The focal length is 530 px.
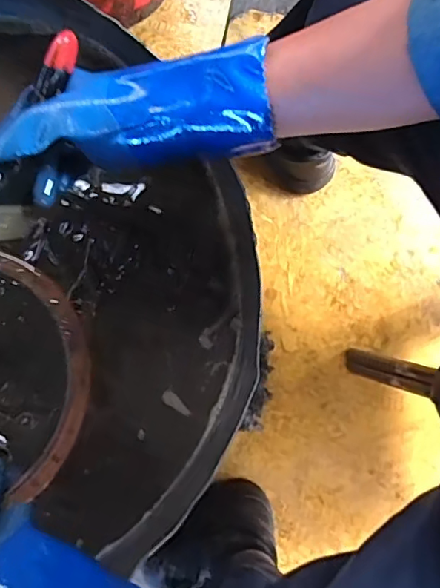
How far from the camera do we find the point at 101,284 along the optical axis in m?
0.490

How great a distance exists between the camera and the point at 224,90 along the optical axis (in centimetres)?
33.3

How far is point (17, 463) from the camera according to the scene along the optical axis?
18.99 inches

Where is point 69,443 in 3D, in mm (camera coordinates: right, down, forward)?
(-106, 100, 382)

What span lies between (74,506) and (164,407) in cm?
11.1

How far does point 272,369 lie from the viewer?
78.9cm

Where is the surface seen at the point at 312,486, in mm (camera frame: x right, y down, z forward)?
(124, 260, 827)

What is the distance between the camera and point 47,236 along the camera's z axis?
48.7 cm

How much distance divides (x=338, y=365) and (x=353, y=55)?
578mm

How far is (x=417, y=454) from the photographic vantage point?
0.845m

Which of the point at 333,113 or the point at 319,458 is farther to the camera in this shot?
the point at 319,458

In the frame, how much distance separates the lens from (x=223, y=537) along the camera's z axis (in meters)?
0.689

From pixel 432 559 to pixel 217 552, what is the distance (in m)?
0.302

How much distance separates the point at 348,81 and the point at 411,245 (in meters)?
0.544

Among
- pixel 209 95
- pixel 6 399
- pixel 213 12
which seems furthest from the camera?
pixel 213 12

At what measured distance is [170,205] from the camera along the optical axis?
0.493 m

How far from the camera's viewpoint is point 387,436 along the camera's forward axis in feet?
2.741

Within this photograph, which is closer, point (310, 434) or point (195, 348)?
point (195, 348)

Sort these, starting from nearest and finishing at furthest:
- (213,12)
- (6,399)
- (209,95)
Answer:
(209,95), (6,399), (213,12)

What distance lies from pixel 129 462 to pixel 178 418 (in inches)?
2.23

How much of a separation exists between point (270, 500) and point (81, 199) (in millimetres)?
532

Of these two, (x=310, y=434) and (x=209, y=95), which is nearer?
(x=209, y=95)

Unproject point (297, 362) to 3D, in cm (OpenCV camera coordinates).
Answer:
(10.9, 9.2, 82.1)
